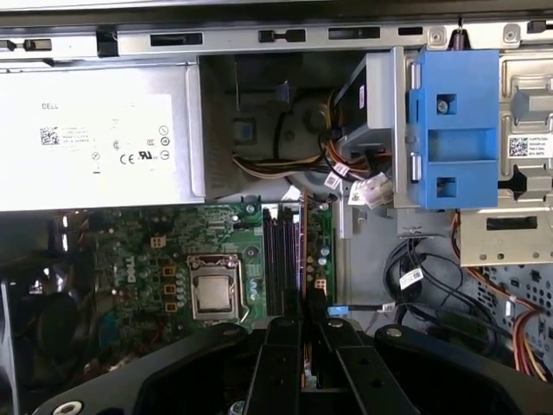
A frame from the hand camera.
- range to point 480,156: 185 millimetres.
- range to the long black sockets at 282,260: 334 millimetres.
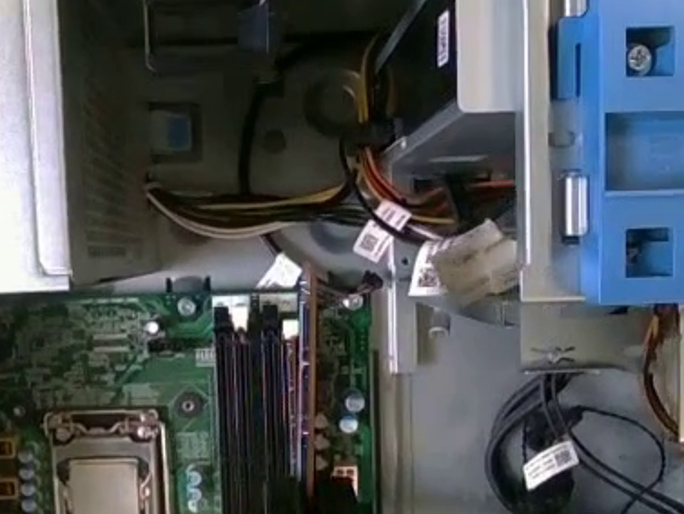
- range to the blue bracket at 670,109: 167 millimetres.
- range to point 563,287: 176 millimetres.
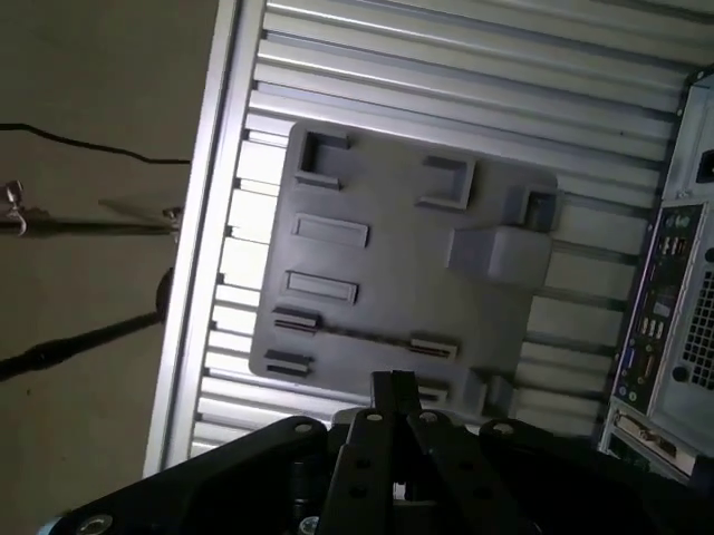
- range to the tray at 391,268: 353 millimetres.
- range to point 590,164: 355 millimetres.
